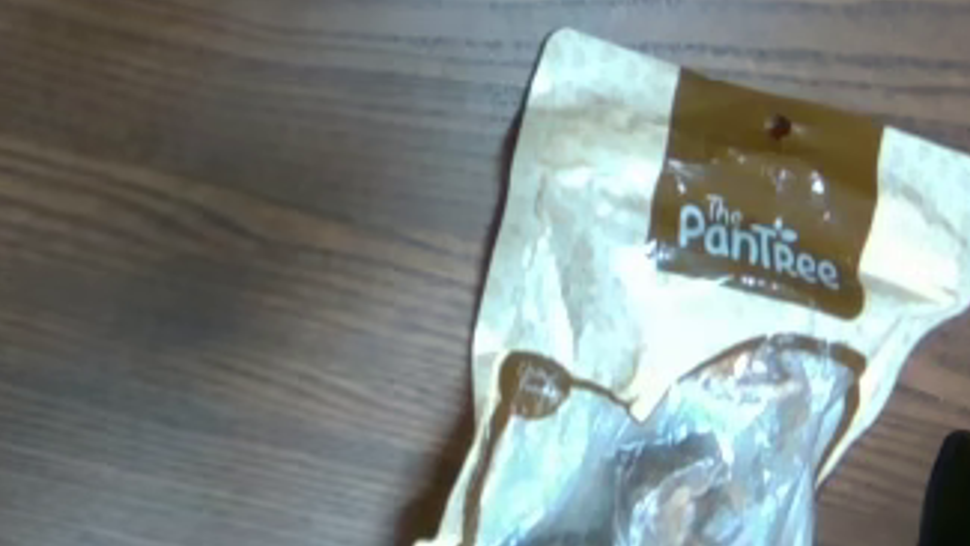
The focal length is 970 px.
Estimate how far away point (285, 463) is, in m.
0.32
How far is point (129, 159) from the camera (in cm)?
29.9
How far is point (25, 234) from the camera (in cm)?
30.0
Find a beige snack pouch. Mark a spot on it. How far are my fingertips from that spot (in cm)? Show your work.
Where the fingertips would meet: at (386, 486), depth ≈ 9.5 cm
Beige snack pouch: at (741, 240), depth ≈ 29.0 cm
Ahead = object depth - fingertip depth = 29.0 - 9.5 = 19.5 cm
Right of the fingertips ≈ 10.4 cm
Down from the fingertips ≈ -0.5 cm
Distance = √(ahead² + right² + down²) = √(19.5² + 10.4² + (-0.5)²) = 22.1 cm
